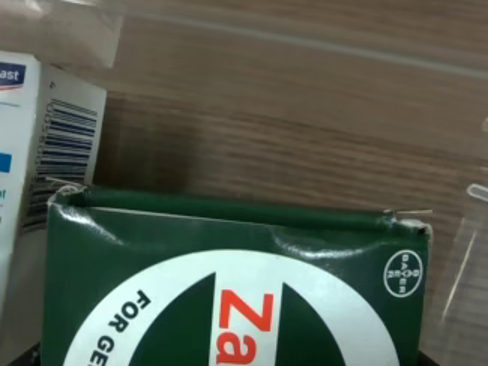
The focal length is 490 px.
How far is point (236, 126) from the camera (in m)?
0.129
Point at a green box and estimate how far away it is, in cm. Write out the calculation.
Location: (234, 308)
Edges: (45, 320), (418, 341)
Size in the image = sqrt((418 - 45)^2 + (341 - 320)^2) = 374 px
Physical size ≈ 5.7 cm
Depth = focal length * physical size / size in the image = 490 * 5.7 / 374 = 7.5 cm
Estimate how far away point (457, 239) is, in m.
0.122
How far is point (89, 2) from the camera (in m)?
0.133
